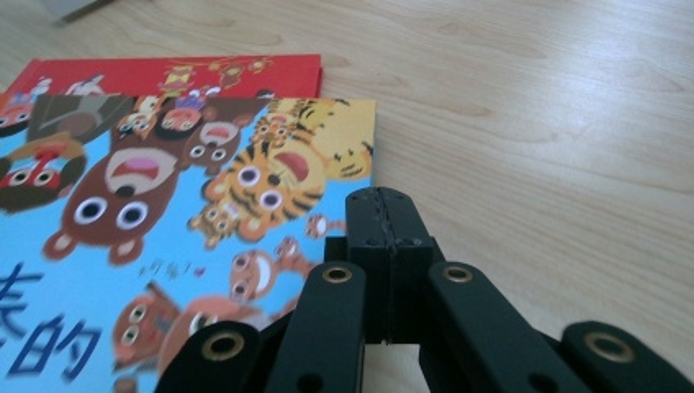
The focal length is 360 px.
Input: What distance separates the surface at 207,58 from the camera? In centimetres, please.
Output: Around 20.3 cm.
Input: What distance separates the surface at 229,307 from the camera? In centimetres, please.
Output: Around 11.5 cm.
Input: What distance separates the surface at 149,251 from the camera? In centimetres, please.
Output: Around 12.7 cm.
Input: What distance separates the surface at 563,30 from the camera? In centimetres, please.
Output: Around 21.4 cm.
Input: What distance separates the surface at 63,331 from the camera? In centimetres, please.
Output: Around 11.4 cm.
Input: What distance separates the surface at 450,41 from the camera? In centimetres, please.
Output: Around 21.5 cm.
